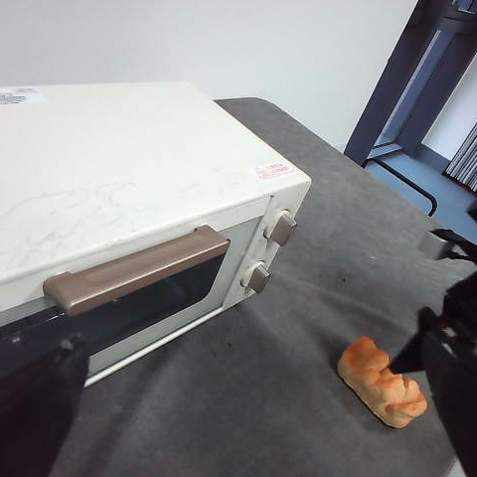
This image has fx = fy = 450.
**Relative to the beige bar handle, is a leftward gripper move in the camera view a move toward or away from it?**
toward

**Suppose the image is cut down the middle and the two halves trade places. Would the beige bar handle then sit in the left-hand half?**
no

